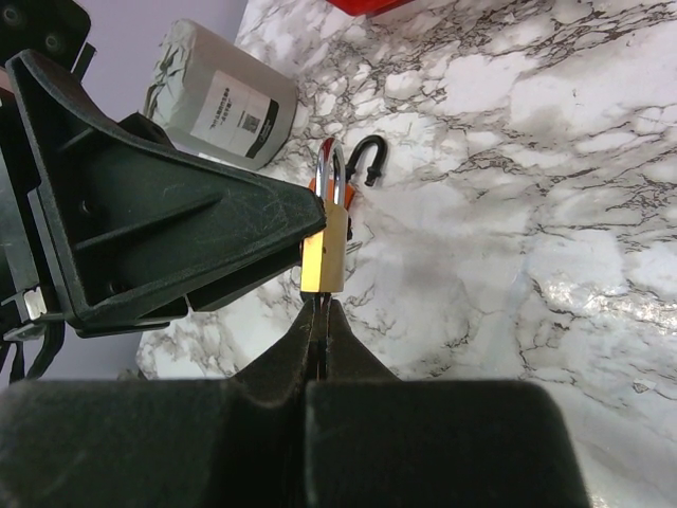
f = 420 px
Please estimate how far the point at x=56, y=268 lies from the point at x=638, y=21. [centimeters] Around 26.6 cm.
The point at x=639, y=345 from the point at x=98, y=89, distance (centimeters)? Around 62.7 cm.
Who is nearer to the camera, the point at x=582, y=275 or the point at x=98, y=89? The point at x=582, y=275.
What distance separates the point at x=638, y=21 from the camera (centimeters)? Around 19.5 cm.
